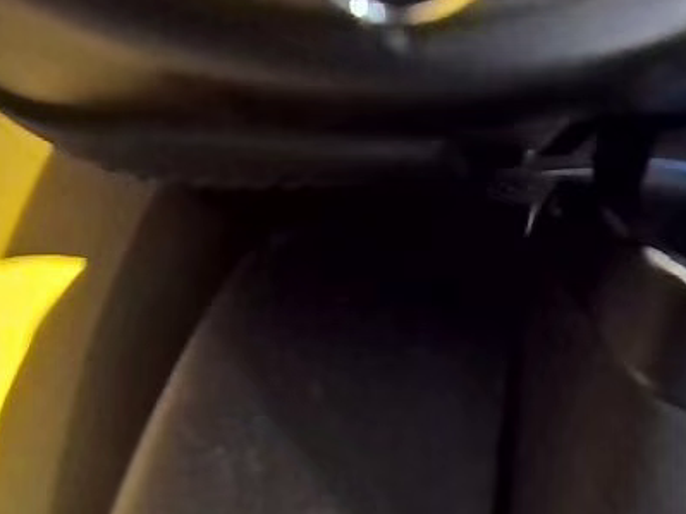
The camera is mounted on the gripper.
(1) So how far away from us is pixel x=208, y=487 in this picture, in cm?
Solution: It's about 8.0 cm away.
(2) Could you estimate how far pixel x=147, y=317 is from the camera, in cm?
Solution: Roughly 11.6 cm from the viewpoint.
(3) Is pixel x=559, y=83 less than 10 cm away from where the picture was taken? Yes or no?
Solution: Yes.
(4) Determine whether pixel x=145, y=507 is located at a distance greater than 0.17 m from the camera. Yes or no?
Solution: No.
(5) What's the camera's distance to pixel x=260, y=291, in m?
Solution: Its depth is about 0.096 m.
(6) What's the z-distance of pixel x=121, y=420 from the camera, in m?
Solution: It's 0.113 m away.
